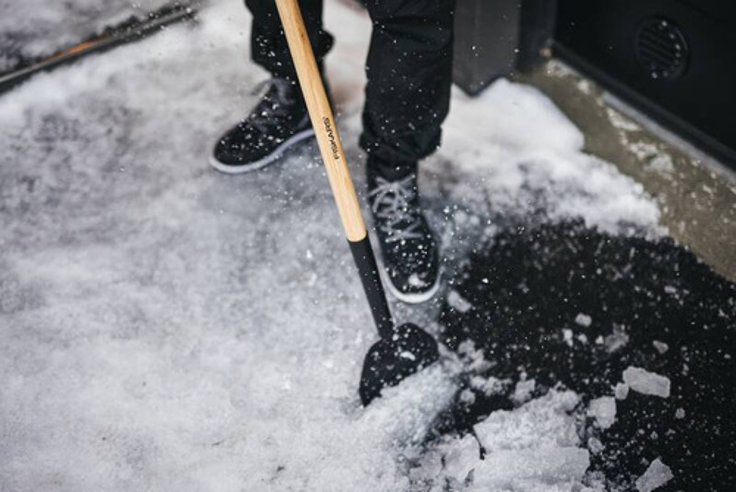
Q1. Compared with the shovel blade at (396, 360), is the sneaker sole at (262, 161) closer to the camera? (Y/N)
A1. N.

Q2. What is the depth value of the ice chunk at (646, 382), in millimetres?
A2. 1835 mm.

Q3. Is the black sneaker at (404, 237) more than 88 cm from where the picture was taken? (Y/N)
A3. Y.

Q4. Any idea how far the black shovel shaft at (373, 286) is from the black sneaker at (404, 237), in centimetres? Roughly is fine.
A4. 28 cm.

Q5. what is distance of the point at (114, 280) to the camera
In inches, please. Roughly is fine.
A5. 80 in.

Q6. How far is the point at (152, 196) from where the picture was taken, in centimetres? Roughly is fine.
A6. 219 cm.

